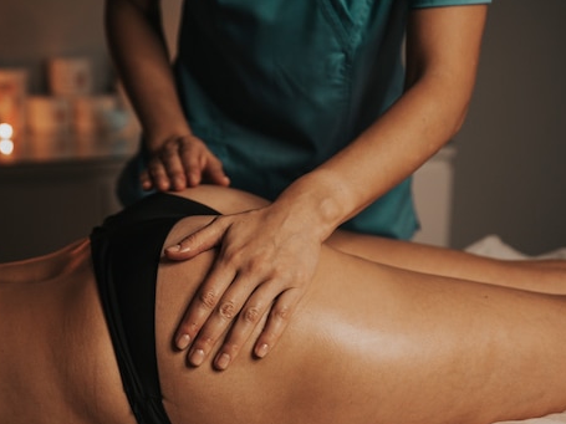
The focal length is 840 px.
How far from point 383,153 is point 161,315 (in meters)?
0.39

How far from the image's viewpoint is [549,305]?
111 centimetres

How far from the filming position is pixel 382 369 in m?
0.99

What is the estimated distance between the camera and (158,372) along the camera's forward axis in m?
0.96

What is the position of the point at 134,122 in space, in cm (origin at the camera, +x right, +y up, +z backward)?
(-50, 30, -283)

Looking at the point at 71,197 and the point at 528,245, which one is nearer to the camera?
the point at 71,197

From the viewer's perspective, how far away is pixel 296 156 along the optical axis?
4.92 ft

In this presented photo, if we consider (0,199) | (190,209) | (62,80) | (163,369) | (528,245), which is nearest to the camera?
(163,369)

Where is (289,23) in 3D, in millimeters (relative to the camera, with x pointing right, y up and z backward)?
(10, 303, -1357)

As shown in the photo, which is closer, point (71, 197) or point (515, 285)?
point (515, 285)

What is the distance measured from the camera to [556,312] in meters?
1.10

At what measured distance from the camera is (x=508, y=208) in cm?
317

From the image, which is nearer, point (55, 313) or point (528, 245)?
point (55, 313)

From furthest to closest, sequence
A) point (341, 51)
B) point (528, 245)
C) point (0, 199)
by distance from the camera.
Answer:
point (528, 245) → point (0, 199) → point (341, 51)

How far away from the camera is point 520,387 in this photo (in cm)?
106

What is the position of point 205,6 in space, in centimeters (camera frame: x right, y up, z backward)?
(-13, 34, -142)

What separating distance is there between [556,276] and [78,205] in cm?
146

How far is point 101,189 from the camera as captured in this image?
2.38m

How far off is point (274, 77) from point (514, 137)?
188 centimetres

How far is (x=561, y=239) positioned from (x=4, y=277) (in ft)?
8.27

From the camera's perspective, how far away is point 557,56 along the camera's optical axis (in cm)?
304

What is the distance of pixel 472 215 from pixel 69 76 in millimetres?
1536

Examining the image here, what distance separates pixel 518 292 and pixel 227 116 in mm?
651
